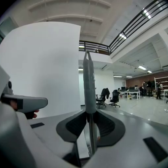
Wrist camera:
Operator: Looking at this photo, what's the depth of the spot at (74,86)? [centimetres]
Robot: 39.9
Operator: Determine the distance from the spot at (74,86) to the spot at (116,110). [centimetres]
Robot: 243.3
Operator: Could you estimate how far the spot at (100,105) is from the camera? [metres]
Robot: 2.762
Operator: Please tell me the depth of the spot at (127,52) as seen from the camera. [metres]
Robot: 1.164
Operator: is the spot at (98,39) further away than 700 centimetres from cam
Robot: no
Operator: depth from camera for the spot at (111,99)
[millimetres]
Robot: 3203
